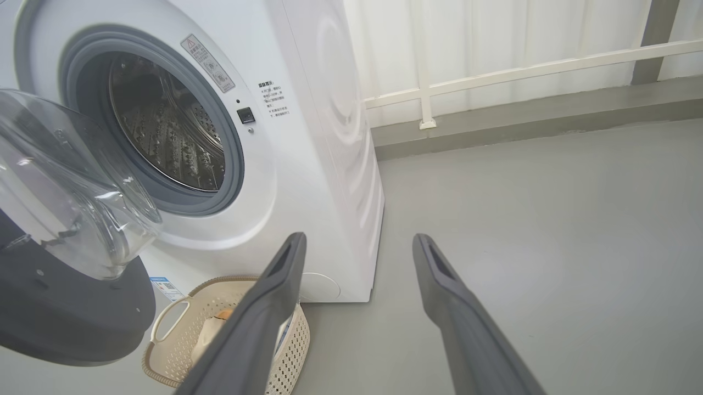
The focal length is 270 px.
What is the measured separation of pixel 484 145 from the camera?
1.114m

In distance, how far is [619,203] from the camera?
0.679 m

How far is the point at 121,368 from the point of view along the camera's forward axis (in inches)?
25.93

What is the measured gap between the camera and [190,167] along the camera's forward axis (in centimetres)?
63.4

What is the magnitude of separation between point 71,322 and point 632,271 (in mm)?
905

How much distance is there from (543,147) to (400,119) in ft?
2.066

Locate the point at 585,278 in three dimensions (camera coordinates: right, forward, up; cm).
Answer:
(49.0, 54.9, -12.6)

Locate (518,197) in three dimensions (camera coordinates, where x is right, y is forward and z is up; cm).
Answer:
(50.2, 80.3, 6.4)

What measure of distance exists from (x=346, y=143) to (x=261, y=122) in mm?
189

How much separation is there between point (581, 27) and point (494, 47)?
0.294 m

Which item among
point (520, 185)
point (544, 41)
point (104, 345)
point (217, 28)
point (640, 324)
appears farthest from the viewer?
point (544, 41)

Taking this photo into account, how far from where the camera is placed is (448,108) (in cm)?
130.3

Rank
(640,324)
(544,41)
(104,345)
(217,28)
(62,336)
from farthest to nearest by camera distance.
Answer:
1. (544,41)
2. (640,324)
3. (217,28)
4. (104,345)
5. (62,336)

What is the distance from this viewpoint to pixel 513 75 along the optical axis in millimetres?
1062

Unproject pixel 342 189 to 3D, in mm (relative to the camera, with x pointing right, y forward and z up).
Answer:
(-16, 499, 54)

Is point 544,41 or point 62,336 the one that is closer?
point 62,336

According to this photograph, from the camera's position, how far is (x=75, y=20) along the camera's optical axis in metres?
0.359

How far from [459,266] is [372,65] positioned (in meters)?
0.983

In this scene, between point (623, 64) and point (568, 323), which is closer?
point (568, 323)

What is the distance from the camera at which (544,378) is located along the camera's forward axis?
42.7 centimetres

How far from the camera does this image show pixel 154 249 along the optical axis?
624 mm

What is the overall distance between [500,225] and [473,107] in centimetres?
79.5

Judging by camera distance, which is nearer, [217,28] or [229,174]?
[217,28]
